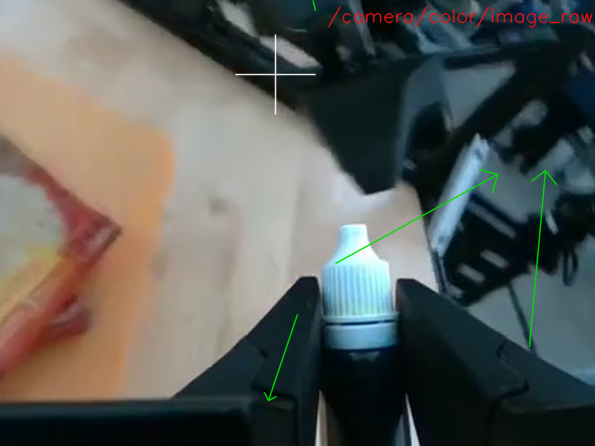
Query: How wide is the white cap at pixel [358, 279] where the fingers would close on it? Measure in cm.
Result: 1.5 centimeters.
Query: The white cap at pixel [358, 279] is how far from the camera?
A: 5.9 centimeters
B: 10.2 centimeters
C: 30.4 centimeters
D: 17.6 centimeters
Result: B
